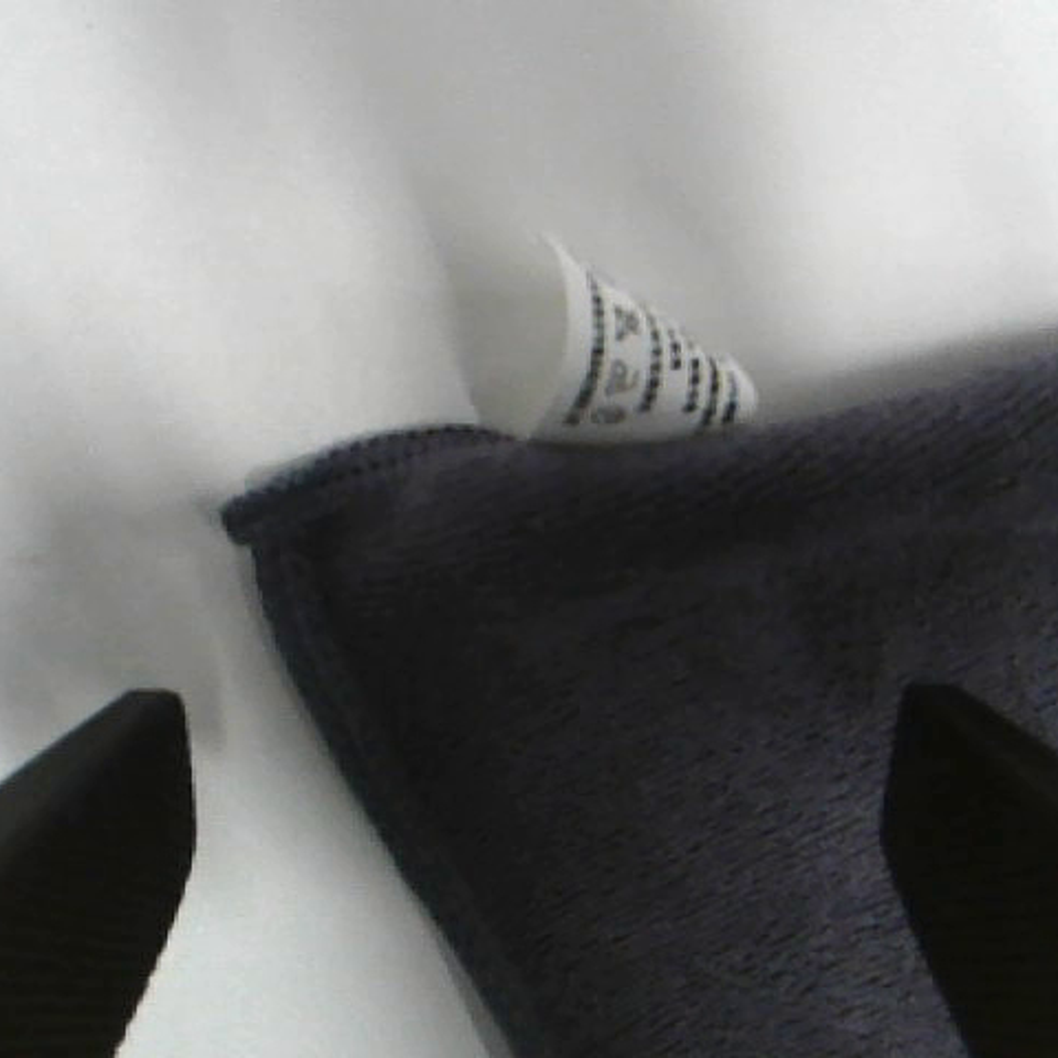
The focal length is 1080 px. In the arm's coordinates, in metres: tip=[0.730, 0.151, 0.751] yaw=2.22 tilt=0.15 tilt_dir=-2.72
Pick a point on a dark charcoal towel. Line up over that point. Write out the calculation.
Dark charcoal towel: pixel (600, 677)
Spot straight below the gripper: (531, 695)
Gap right in the picture: about 0.008 m
Gap up in the picture: about 0.003 m
Picture right, in the arm's axes = (cos(yaw), sin(yaw)) = (cos(2.22), sin(2.22)) = (-0.605, 0.797)
Picture up, in the arm's axes = (-sin(yaw), cos(yaw)) = (-0.797, -0.605)
Move = gap right * picture right + gap up * picture up = 0.008 * (-0.605, 0.797) + 0.003 * (-0.797, -0.605) = (-0.007, 0.005) m
New position = tip + move = (0.730, 0.151) + (-0.007, 0.005) = (0.723, 0.156) m
Length of the move = sqrt((-0.007)^2 + 0.005^2) = 0.009 m
Already lined up (within 0.02 m)? 0.009 < 0.02, so yes
